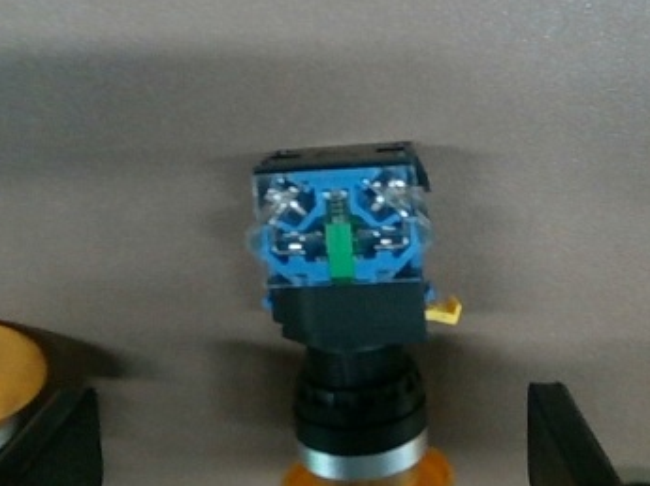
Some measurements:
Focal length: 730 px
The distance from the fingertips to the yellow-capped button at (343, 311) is 30 millimeters.
